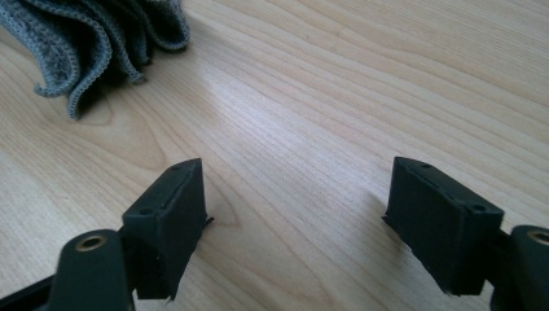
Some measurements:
Operator: Is the distance from the camera to pixel (540,144) greater than the distance to pixel (496,27)?
Robot: No.
Operator: What's the range from the camera to pixel (214,191)? Answer in a sentence.
Robot: I'd say 112 millimetres.
Operator: Find the distance between pixel (91,167) and the camera. Tell me briefly.
Robot: 117 millimetres from the camera.
Operator: When you look at this picture and think about how far things are from the camera, which would you say is nearer, pixel (297,232) or pixel (240,27)? Answer in a sentence.
Robot: That's pixel (297,232).
